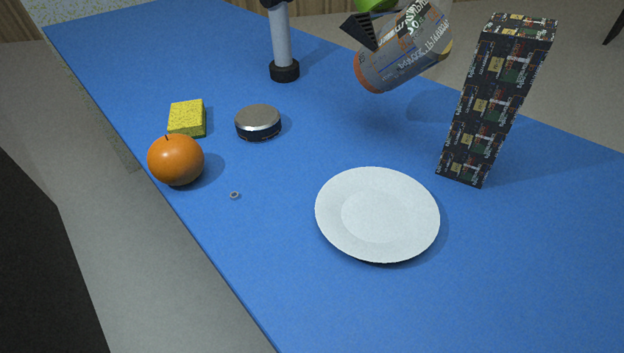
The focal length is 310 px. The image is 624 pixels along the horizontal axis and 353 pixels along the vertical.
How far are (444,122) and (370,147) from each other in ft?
0.535

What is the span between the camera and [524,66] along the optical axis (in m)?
0.336

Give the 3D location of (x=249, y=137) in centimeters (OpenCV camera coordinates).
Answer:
(-11.2, -6.9, 55.3)

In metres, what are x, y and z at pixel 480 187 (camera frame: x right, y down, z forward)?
(0.249, 0.016, 0.457)

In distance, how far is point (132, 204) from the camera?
1430 mm

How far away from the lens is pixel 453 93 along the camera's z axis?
658 millimetres

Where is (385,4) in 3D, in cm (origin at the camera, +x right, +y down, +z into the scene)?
(10.3, -24.2, 43.6)

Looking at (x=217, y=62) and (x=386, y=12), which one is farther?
(x=217, y=62)

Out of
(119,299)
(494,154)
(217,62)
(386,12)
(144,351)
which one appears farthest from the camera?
(119,299)

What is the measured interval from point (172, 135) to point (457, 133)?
410 millimetres

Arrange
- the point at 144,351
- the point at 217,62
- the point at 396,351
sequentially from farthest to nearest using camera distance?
the point at 144,351, the point at 217,62, the point at 396,351

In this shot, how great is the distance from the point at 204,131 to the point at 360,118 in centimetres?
29.7

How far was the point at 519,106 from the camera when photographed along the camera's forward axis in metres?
0.363

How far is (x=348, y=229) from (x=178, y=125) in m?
0.362

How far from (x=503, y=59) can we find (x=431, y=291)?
0.889 ft

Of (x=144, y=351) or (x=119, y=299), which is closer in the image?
(x=144, y=351)

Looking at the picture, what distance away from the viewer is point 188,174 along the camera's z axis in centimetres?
46.0

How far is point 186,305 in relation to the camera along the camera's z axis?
3.538 ft

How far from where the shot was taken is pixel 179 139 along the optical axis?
0.458 meters

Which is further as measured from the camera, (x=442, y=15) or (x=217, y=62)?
(x=217, y=62)

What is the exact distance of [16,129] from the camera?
1.912 m

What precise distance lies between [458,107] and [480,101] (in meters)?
0.028

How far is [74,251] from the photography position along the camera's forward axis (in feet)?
4.120
